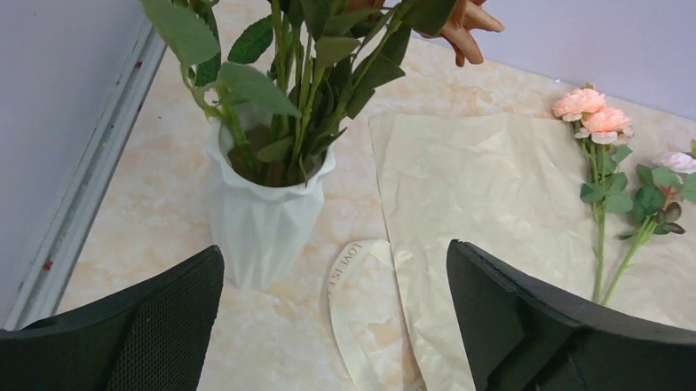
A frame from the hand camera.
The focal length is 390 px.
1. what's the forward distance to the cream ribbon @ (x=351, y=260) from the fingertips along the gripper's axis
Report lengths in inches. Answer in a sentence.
Along where the gripper points, the separation between its tips and the cream ribbon @ (x=351, y=260) is 5.9 inches.
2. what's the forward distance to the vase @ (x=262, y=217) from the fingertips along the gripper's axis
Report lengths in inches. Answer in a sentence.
Along where the gripper points, the separation between its tips and the vase @ (x=262, y=217) is 2.2 inches.
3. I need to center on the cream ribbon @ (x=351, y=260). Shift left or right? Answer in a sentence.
The lateral correction needed for the cream ribbon @ (x=351, y=260) is to the right.
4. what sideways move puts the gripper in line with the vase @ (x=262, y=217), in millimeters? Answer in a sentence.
The side-to-side move that centers the gripper on the vase @ (x=262, y=217) is 45 millimeters left.
